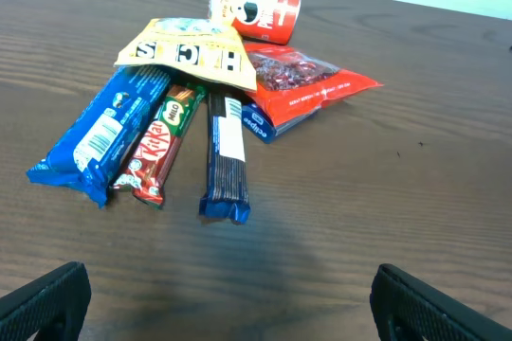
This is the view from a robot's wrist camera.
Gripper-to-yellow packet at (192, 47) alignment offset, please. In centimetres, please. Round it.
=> left by 3; up by 5
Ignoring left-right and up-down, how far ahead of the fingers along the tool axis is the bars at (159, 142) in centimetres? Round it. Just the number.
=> 15
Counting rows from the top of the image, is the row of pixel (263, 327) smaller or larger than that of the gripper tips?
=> larger
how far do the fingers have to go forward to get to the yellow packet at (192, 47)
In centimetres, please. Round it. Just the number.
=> 21
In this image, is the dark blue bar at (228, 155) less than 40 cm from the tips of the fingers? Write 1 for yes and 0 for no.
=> 1
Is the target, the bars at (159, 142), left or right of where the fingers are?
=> left
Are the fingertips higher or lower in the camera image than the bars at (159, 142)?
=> lower
